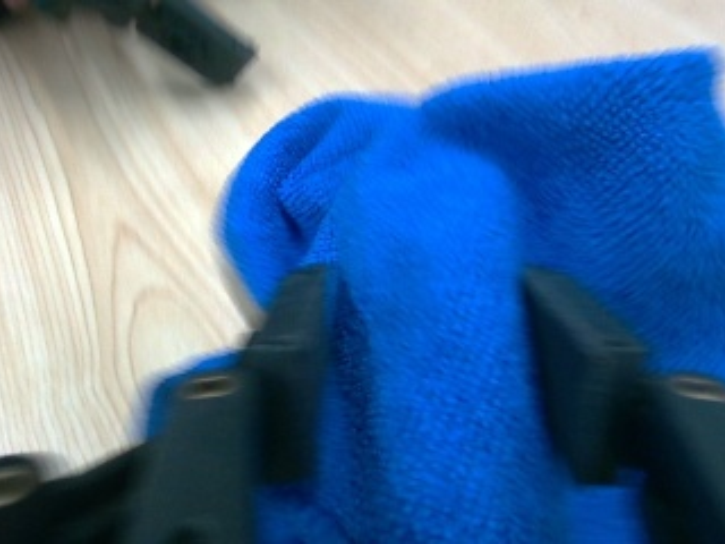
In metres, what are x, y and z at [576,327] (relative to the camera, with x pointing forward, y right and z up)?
(0.075, 0.033, -0.009)

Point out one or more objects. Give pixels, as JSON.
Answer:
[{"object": "cloth", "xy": [601, 193]}]

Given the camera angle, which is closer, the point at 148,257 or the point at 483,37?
the point at 148,257

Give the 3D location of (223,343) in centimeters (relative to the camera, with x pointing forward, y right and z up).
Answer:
(14.7, -4.1, -2.1)

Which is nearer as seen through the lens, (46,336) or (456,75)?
(46,336)

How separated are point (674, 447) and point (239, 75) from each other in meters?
0.211

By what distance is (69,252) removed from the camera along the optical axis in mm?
166

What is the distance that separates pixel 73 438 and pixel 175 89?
0.147m

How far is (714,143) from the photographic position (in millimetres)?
93

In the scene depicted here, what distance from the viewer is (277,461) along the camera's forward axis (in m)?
0.072

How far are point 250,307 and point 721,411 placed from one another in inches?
4.73

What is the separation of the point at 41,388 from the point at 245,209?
77 mm

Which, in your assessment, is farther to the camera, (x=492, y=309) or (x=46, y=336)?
(x=46, y=336)

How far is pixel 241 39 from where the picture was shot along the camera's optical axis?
0.654 ft

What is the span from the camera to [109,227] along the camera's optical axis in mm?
172

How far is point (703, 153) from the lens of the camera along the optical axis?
93 mm

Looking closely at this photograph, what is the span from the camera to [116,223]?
173 millimetres

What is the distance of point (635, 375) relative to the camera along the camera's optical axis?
0.068m
